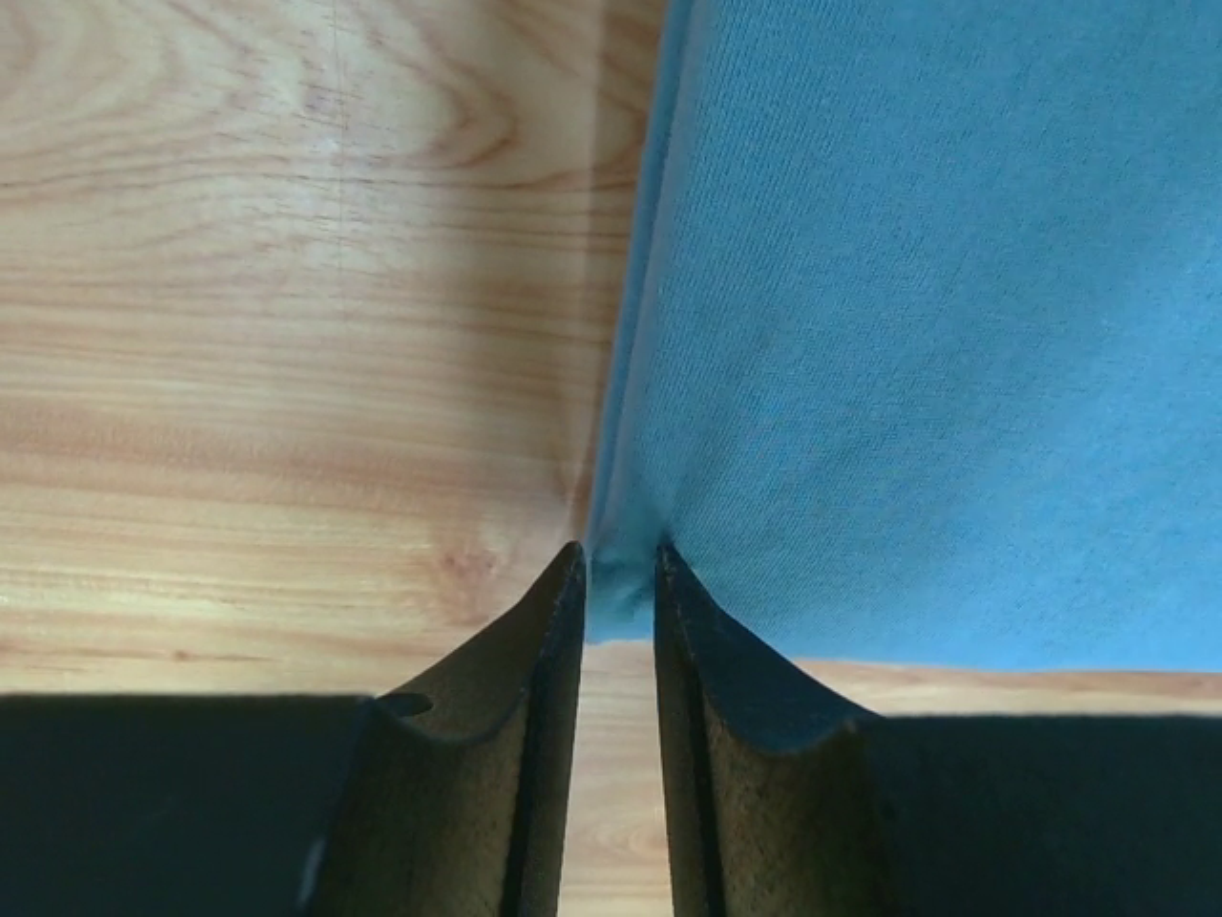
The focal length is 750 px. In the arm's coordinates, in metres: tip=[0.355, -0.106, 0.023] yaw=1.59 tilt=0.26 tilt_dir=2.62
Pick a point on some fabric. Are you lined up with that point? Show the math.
Fabric: at (913, 386)
Where the gripper would land: (616, 556)
Error right in the image ≈ 0.053 m
Error up in the image ≈ 0.039 m
Image right, in the arm's axes = (cos(yaw), sin(yaw)) = (cos(1.59), sin(1.59)) = (-0.019, 1.000)
Image up, in the arm's axes = (-sin(yaw), cos(yaw)) = (-1.000, -0.019)
Move = error right * image right + error up * image up = 0.053 * (-0.019, 1.000) + 0.039 * (-1.000, -0.019) = (-0.040, 0.052) m
Target = tip + move = (0.355, -0.106) + (-0.040, 0.052) = (0.315, -0.054) m
Distance to move = sqrt((-0.040)^2 + 0.052^2) = 0.066 m
Lined up (within 0.02 m)? 0.066 >= 0.02, so no
